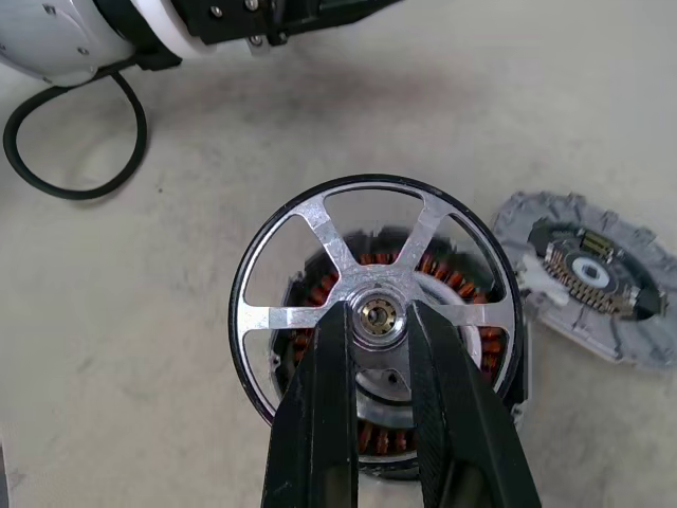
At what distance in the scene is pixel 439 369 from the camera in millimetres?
74

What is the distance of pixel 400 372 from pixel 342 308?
0.078 ft

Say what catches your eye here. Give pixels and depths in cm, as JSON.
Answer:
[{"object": "spoked rotor", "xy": [371, 306], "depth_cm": 10.1}, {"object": "motor housing", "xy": [443, 277], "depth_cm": 12.8}]

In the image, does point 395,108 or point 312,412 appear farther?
point 395,108

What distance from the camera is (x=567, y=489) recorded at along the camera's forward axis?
147 mm

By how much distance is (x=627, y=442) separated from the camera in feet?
0.506

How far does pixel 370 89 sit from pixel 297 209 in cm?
17.3

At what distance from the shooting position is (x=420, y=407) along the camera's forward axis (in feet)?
0.253

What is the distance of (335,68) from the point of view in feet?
0.870

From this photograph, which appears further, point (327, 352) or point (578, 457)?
point (578, 457)

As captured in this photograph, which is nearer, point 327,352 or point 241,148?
point 327,352

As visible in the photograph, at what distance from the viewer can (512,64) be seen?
0.264 metres

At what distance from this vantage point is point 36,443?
0.512 ft

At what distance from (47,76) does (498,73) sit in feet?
0.815

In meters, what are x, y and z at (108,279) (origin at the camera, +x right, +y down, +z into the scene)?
(-0.103, 0.012, 0.191)

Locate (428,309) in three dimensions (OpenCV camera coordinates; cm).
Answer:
(2.1, 1.2, 9.0)

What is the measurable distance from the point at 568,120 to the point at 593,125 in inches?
0.54

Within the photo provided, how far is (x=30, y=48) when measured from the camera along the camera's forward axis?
17.0cm
